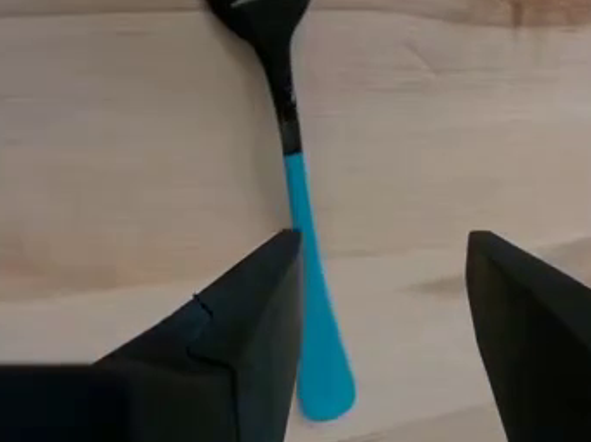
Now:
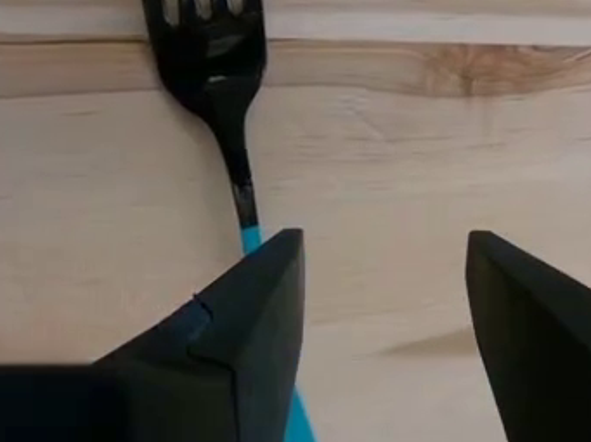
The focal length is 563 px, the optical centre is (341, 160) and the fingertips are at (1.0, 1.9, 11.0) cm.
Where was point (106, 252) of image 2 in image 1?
[154, 178]
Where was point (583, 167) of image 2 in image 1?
out of view
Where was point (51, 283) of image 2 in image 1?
[101, 207]
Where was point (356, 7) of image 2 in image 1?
out of view
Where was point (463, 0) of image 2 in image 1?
out of view
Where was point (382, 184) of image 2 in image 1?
[425, 116]
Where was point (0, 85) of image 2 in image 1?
[48, 2]
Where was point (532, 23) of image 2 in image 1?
out of view
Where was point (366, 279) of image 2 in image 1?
[405, 213]
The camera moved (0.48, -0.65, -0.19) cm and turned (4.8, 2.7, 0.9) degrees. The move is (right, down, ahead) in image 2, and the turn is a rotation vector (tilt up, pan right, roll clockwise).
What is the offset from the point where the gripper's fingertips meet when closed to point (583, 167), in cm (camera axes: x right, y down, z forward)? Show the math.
Same point in image 1: out of view, so can't triangulate
Depth ≈ 19.4 cm
Right of the camera = (x − centre x) × depth ÷ focal length = (583 − 341) × 19.4 ÷ 563 = 8.3 cm
Down from the camera = (y − centre y) × depth ÷ focal length = (167 − 160) × 19.4 ÷ 563 = 0.2 cm
Offset = (right, down, depth) − fingertips = (8.3, 0.2, 19.4) − (1.0, 1.9, 11.0) = (7.3, -1.7, 8.4) cm
Between the fingers? no
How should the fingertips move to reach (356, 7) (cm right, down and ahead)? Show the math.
Same point in image 1: out of view, so can't triangulate
Depth ≈ 14.2 cm
Right of the camera = (x − centre x) × depth ÷ focal length = (356 − 341) × 14.2 ÷ 563 = 0.4 cm
Down from the camera = (y − centre y) × depth ÷ focal length = (7 − 160) × 14.2 ÷ 563 = -3.9 cm
Offset = (right, down, depth) − fingertips = (0.4, -3.9, 14.2) − (1.0, 1.9, 11.0) = (-0.6, -5.8, 3.2) cm
Between the fingers? no
